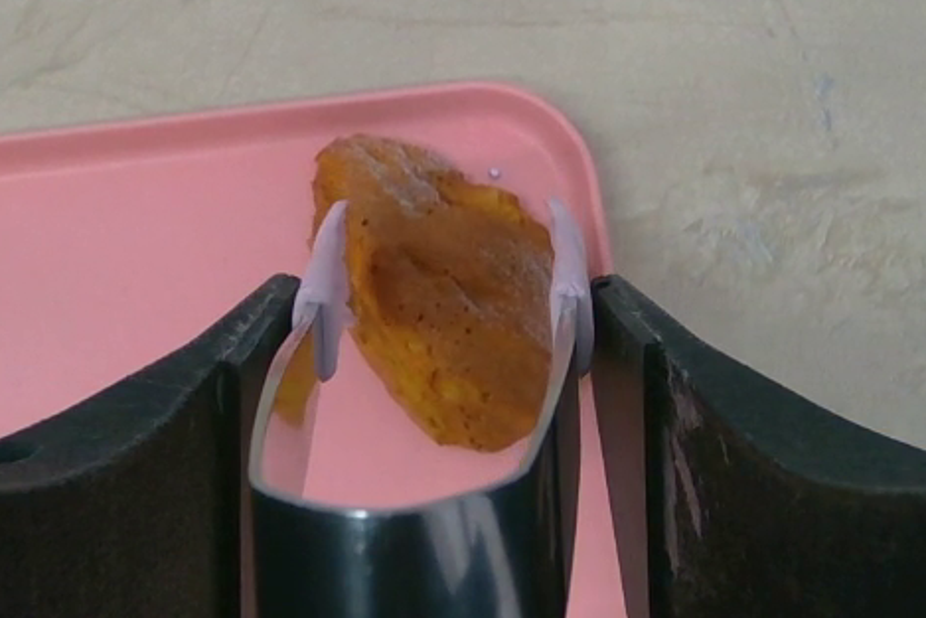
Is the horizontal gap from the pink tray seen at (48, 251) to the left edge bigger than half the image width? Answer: No.
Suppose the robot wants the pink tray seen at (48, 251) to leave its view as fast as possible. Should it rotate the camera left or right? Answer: Right.
